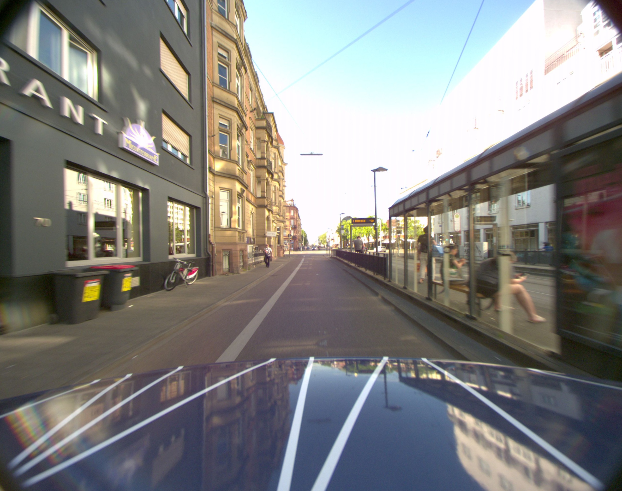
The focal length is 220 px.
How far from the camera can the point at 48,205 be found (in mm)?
4342

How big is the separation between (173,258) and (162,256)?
3.07m

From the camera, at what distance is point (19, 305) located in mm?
3865

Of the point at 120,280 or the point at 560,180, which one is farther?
the point at 120,280

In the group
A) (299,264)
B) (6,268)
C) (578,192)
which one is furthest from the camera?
(299,264)

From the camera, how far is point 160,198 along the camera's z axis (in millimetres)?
7565

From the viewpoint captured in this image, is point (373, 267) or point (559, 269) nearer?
point (559, 269)

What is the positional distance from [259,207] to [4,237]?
17.9 metres

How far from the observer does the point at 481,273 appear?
3.62 m

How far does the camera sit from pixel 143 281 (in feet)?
22.2

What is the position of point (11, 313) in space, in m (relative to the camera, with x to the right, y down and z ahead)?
(-5.21, 1.13, 3.79)

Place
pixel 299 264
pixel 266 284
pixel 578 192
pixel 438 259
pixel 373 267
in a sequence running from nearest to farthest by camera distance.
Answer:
1. pixel 578 192
2. pixel 438 259
3. pixel 373 267
4. pixel 266 284
5. pixel 299 264

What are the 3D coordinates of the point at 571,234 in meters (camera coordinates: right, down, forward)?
(2.48, -0.13, 2.08)

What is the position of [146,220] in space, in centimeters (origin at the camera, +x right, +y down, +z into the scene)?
(-524, -86, 691)

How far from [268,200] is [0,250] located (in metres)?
19.0

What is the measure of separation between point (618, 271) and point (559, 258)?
412mm

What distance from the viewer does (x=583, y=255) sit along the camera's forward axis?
1998mm

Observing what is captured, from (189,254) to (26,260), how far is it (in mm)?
6347

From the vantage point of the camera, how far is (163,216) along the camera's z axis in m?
7.67

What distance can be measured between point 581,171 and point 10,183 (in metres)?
7.91

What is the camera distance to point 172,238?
28.3 feet

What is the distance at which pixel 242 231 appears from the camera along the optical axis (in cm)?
1405

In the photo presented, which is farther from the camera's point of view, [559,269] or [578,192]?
[559,269]
